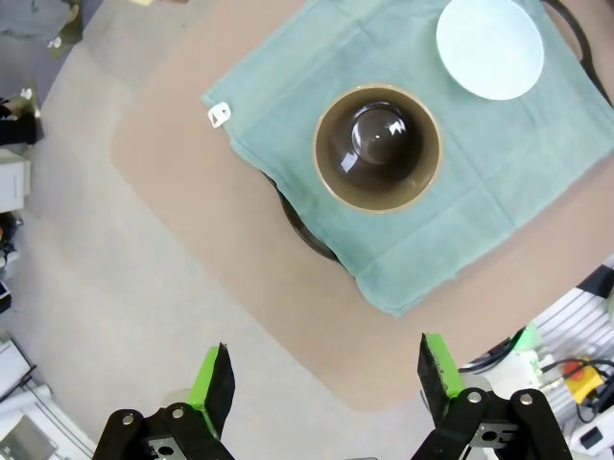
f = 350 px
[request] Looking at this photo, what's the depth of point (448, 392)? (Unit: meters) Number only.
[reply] 0.093
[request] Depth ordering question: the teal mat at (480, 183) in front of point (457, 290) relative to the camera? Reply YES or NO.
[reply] YES
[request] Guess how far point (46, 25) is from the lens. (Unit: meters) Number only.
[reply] 1.124
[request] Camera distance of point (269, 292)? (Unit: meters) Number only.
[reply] 0.471
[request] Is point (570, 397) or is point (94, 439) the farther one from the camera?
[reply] point (94, 439)
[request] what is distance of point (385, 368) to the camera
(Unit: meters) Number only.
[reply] 0.479
